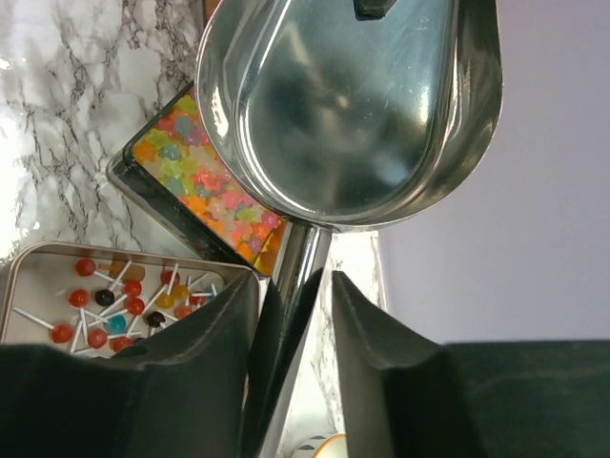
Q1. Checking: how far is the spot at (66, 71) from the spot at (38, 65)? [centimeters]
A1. 1.9 centimeters.

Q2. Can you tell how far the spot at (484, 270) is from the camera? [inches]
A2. 18.9 inches.

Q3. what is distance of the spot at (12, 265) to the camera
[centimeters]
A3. 22.5 centimeters.

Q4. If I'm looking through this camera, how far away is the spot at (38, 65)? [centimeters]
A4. 29.7 centimeters.

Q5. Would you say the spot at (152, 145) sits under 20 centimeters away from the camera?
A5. No.

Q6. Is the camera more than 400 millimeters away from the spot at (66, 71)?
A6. No.

